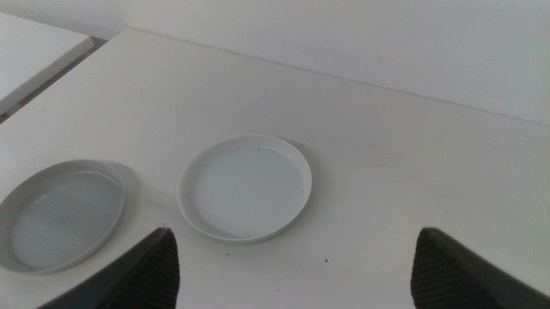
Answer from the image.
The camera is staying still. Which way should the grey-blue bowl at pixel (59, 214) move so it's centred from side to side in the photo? right
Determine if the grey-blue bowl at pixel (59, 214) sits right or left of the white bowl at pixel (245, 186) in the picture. left
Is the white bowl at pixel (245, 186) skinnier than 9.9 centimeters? no
